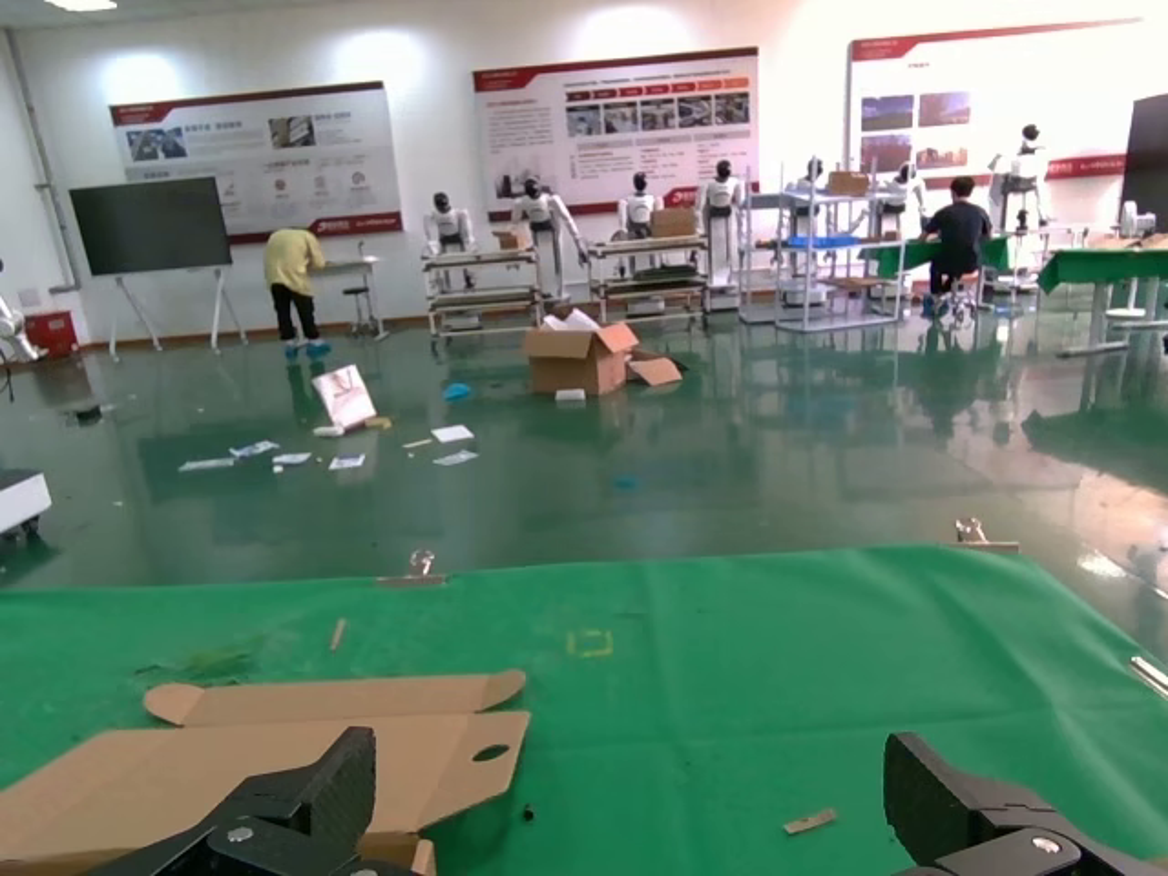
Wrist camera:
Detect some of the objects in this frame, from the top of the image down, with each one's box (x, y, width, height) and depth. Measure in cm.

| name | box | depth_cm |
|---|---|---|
| white wall poster | [474, 47, 285, 168] | 635.5 |
| white wall poster | [111, 82, 291, 161] | 636.7 |
| white humanoid robot | [989, 124, 62, 108] | 585.1 |
| white humanoid robot | [695, 161, 48, 127] | 633.4 |
| white humanoid robot | [878, 162, 47, 75] | 602.7 |
| white humanoid robot | [615, 172, 44, 104] | 644.8 |
| white humanoid robot | [511, 179, 77, 120] | 665.8 |
| white humanoid robot | [423, 192, 53, 100] | 660.1 |
| red box | [26, 312, 52, 46] | 627.2 |
| open brown cardboard box | [524, 323, 115, 73] | 439.4 |
| white paper bag | [312, 365, 64, 64] | 409.3 |
| open brown cardboard box | [0, 670, 529, 206] | 47.3 |

